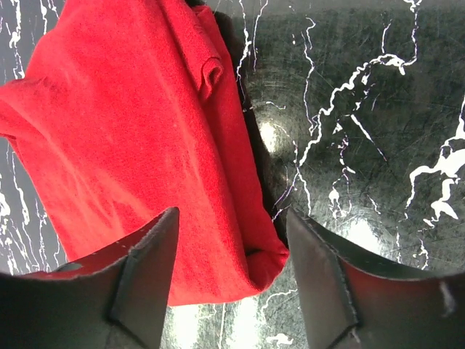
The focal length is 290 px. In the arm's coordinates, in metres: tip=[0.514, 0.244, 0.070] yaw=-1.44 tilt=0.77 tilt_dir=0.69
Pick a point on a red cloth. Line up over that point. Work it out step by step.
Red cloth: pixel (123, 123)
Where the gripper would land: (263, 192)
Error right in the image ≈ -0.091 m
Error up in the image ≈ 0.045 m
Image right, in the arm's axes = (cos(yaw), sin(yaw)) = (cos(-1.44), sin(-1.44)) = (0.130, -0.991)
Image up, in the arm's axes = (-sin(yaw), cos(yaw)) = (0.991, 0.130)
Move = error right × image right + error up × image up = -0.091 × (0.130, -0.991) + 0.045 × (0.991, 0.130) = (0.033, 0.096) m
Target = tip + move = (0.514, 0.244) + (0.033, 0.096) = (0.547, 0.340) m
Distance to move = √(0.033² + 0.096²) = 0.102 m
Lined up already (within 0.02 m)? 0.102 ≥ 0.02, so no
